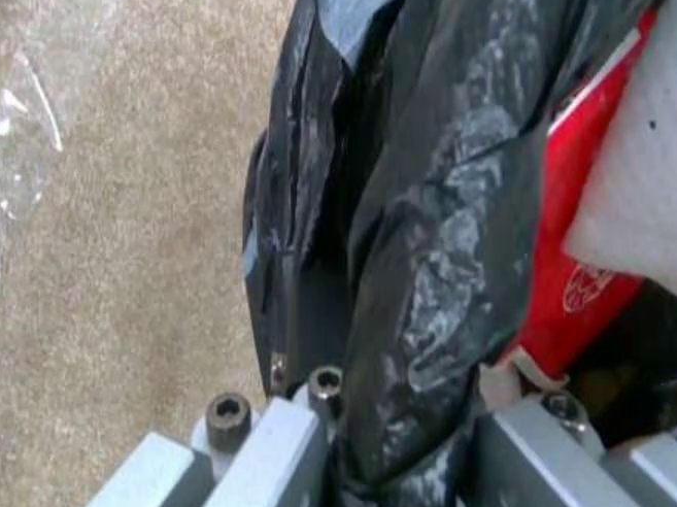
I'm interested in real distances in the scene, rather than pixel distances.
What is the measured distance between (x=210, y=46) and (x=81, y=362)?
0.208 metres

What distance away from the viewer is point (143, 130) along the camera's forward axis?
0.373 meters

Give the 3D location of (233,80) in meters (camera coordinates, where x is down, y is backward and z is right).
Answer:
(-0.106, -0.411, -0.087)

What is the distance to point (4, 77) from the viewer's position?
1.099ft

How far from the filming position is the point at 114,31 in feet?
1.221

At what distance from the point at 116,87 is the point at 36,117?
58mm

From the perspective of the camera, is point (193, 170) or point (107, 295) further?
point (193, 170)

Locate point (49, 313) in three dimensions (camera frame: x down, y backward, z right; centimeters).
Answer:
(3.1, -33.0, -19.6)

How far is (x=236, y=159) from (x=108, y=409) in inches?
6.70

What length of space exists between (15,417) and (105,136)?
157mm

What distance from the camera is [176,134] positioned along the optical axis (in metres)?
0.383

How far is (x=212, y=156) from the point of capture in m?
0.394

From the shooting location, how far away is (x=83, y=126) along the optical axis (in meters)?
0.354

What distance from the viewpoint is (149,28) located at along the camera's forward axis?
384 mm

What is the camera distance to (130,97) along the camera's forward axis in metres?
0.371

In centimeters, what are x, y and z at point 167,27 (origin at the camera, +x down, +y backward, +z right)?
(-13.4, -39.1, -13.5)

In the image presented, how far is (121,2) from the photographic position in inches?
14.85

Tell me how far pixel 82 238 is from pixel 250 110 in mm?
151

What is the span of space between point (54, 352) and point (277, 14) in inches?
10.66
